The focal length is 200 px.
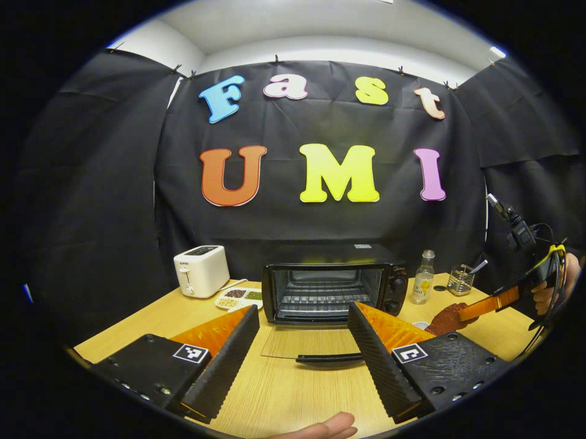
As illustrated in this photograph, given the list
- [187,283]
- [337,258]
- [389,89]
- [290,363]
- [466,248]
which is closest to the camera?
[290,363]

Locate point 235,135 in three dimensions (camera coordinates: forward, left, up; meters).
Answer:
(0.783, 0.267, 0.434)

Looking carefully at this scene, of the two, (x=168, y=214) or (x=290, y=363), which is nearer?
(x=290, y=363)

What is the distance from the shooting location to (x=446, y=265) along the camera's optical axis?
679 mm

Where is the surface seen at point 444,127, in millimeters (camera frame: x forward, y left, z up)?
(681, -787, 567)

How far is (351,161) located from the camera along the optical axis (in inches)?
30.66

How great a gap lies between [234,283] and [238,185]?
448 mm

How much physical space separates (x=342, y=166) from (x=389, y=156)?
0.761ft

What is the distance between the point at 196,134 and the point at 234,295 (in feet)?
2.652

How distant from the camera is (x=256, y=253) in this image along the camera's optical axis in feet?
2.603

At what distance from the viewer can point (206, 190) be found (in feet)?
2.574

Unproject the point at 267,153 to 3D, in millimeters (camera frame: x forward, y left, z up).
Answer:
(790, 112, 319)

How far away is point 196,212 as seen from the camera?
2.570 ft

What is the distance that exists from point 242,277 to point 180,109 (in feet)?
3.322

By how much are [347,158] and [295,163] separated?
0.222 meters

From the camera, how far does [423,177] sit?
71.6 cm

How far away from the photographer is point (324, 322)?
1.302 ft

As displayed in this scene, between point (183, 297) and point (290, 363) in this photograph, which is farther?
point (183, 297)

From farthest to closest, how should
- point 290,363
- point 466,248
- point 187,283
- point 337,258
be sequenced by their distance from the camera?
1. point 466,248
2. point 187,283
3. point 337,258
4. point 290,363

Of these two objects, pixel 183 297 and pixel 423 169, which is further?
pixel 423 169

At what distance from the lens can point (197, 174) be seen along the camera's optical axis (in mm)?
783

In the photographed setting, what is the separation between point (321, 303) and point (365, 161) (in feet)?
2.195

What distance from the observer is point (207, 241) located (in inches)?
31.16
